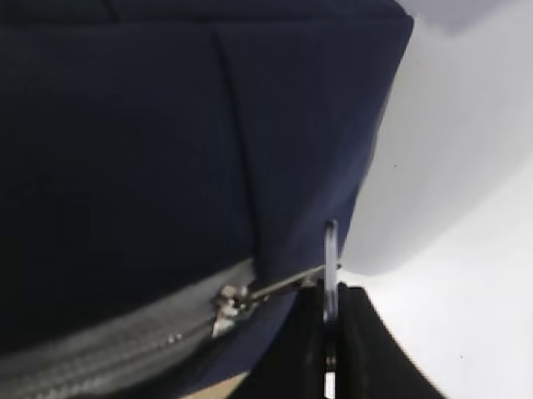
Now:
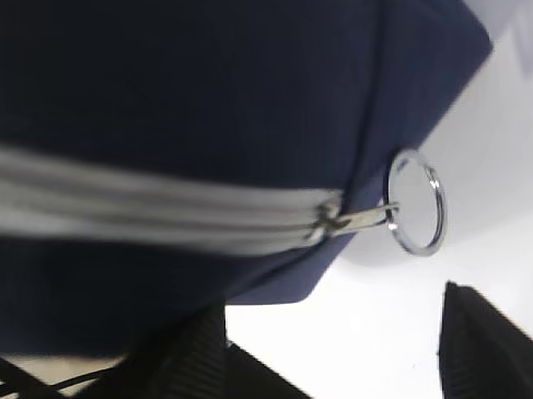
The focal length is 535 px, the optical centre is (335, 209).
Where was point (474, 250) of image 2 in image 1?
[476, 229]
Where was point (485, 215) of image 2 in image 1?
[474, 190]
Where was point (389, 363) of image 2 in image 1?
[433, 367]
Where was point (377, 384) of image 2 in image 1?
hidden
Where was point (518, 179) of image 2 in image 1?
[494, 142]
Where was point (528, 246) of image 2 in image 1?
[529, 209]
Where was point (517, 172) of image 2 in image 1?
[490, 134]
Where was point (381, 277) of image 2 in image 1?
[395, 282]
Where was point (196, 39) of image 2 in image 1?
out of view
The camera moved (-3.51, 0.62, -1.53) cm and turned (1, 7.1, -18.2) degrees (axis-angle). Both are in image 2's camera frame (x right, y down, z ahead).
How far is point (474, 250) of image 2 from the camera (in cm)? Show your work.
Match in image 1: (476, 229)
Lens distortion: small
Without the rotation = (476, 229) rotated by (-1, -7.1, 18.2) degrees = (394, 269)
Parallax in x = 394 - 474 = -80 px
Pixels from centre = 394 - 335 = 59 px
Depth = (focal length × move right - pixels from centre × move ahead) / parallax = (535 × (-3.51) - 59 × (-1.53)) / (-80) = (-1877.85 - (-90.27)) / (-80) = -1787.58 / (-80) = 22.3 cm
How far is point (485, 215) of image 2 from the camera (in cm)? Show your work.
Match in image 1: (474, 190)
Lens distortion: small
Without the rotation = (474, 190) rotated by (-1, -7.1, 18.2) degrees = (404, 233)
Parallax in x = 404 - 485 = -81 px
Pixels from centre = 404 - 335 = 69 px
Depth = (focal length × move right - pixels from centre × move ahead) / parallax = (535 × (-3.51) - 69 × (-1.53)) / (-81) = (-1877.85 - (-105.57)) / (-81) = -1772.28 / (-81) = 21.9 cm
